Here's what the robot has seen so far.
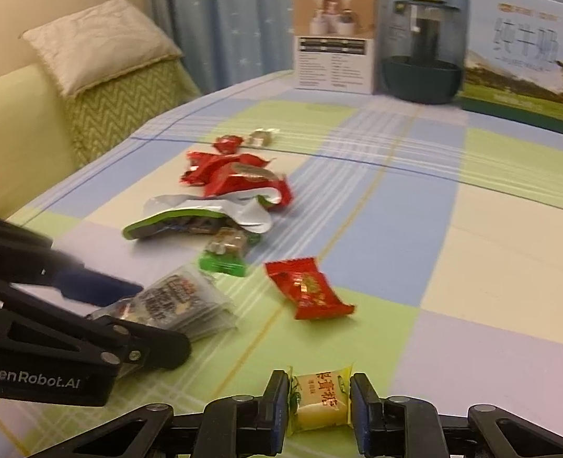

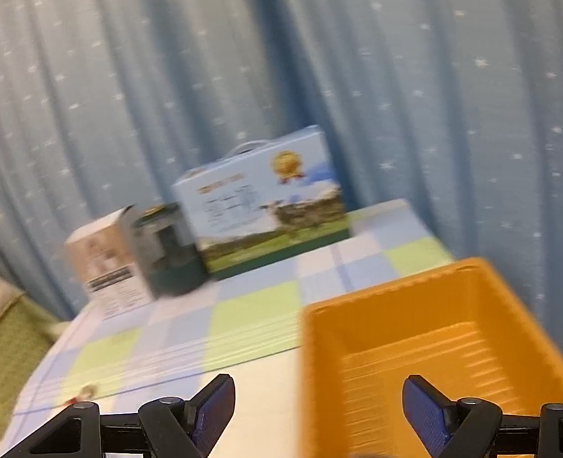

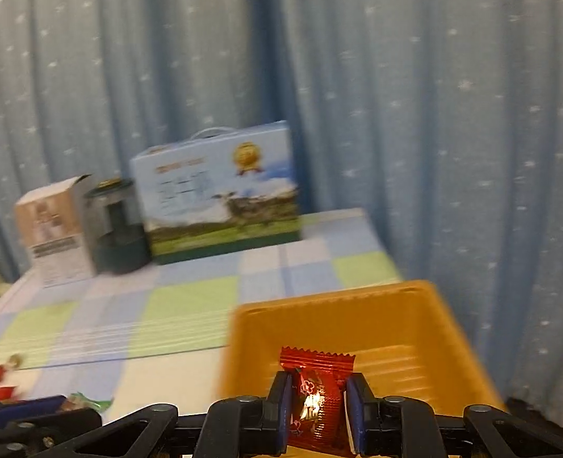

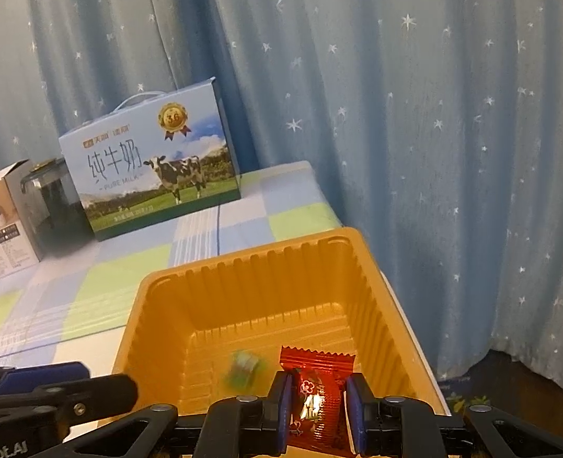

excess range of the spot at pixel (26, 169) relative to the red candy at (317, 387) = 53.8 centimeters
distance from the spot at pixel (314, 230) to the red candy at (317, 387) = 38.9 centimeters
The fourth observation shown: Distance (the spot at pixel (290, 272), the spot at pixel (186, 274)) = 9.9 centimeters
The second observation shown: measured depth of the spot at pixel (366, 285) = 55.0 centimeters
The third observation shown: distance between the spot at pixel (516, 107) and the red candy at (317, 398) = 80.4 centimeters
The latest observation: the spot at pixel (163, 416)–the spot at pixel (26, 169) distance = 78.4 centimeters
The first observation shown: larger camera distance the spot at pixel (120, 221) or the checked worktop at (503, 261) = the spot at pixel (120, 221)
